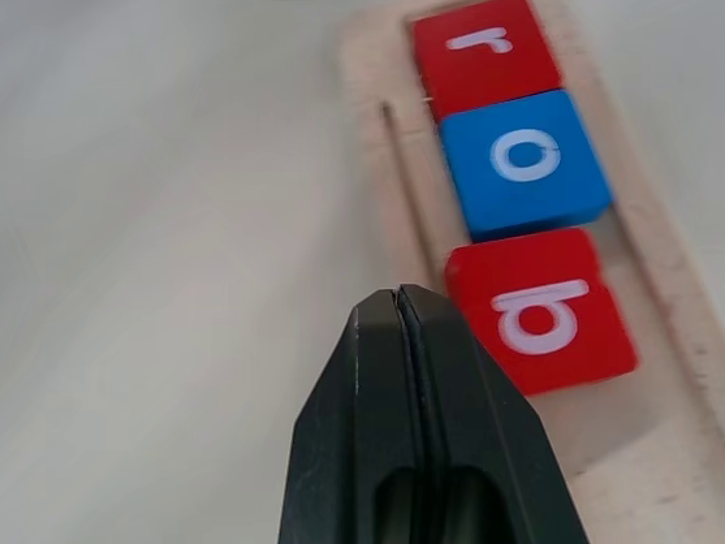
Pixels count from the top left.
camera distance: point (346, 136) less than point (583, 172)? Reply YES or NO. NO
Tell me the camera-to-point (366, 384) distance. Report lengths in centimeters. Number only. 6.6
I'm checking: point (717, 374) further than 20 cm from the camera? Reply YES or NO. NO
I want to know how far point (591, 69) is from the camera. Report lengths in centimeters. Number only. 12.7
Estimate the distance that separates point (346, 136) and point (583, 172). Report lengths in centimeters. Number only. 6.1
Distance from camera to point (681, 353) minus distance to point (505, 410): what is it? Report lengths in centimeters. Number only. 3.6
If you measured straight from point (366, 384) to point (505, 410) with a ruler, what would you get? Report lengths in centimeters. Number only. 1.8
